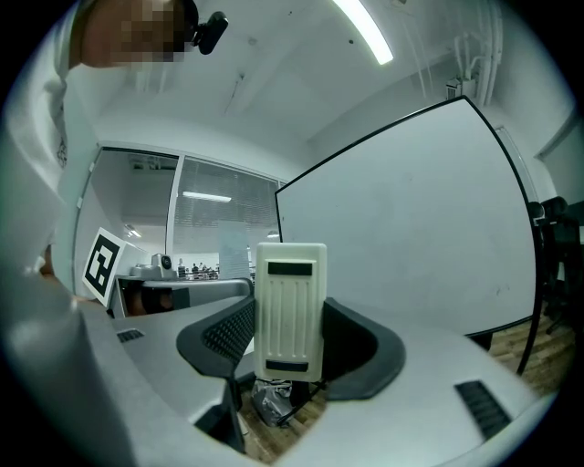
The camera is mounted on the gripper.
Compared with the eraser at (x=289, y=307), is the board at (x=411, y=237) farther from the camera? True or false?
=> true
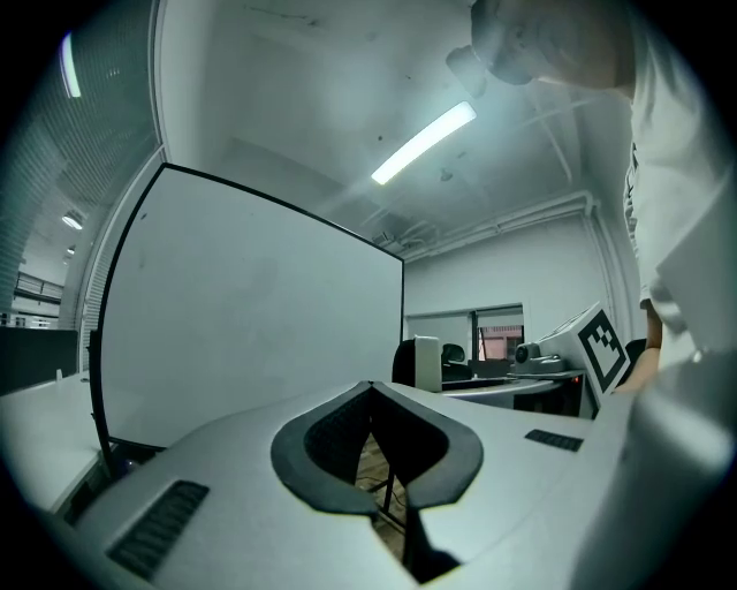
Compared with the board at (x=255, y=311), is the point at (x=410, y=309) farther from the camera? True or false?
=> true
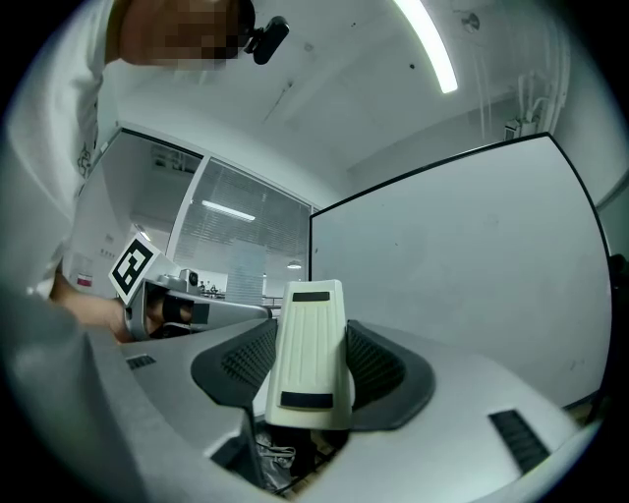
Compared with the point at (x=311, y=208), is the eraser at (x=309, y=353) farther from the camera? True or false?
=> false
